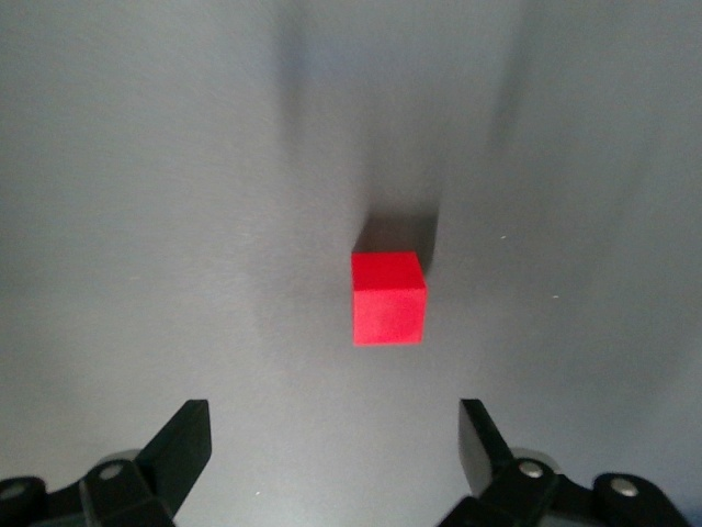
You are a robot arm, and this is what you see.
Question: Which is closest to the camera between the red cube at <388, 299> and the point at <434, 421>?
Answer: red cube at <388, 299>

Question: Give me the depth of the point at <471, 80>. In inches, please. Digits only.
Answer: 7.2

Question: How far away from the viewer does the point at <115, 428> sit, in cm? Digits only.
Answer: 30.5

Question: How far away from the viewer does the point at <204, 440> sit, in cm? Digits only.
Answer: 14.9

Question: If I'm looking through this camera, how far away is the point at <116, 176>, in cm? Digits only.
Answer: 20.1

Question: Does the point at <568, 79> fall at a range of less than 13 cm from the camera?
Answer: No

